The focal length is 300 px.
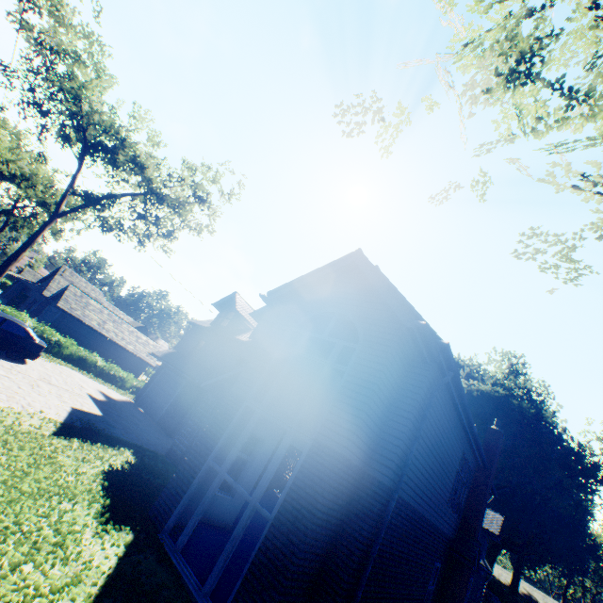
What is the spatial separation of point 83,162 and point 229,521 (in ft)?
87.4

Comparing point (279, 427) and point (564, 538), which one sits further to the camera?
point (564, 538)

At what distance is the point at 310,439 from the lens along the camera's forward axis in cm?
673

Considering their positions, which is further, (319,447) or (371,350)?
(371,350)

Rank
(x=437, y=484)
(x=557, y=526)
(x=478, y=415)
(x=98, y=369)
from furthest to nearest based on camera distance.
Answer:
(x=557, y=526) > (x=478, y=415) > (x=98, y=369) > (x=437, y=484)

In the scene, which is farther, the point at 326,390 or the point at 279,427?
the point at 326,390

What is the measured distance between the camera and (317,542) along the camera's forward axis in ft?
19.2

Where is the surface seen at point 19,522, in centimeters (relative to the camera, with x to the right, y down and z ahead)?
(-518, 406, 554)

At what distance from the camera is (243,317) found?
2267cm

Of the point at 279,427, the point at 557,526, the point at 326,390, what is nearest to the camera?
the point at 279,427

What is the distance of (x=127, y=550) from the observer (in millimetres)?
6125

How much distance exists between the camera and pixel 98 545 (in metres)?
6.01

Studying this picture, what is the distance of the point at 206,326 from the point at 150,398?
624cm

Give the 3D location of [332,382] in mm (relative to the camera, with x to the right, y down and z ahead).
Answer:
(1354, 3563, 13336)

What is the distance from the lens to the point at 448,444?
32.4ft

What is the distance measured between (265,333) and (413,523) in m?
13.6

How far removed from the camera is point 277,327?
9.73 meters

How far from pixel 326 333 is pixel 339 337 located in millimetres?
1541

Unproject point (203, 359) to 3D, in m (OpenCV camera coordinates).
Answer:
(-6.78, 4.03, 20.97)

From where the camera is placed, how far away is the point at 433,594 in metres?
11.0

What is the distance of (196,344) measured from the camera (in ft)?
74.2

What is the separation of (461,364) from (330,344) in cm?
4742

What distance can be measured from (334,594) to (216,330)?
18.1 m
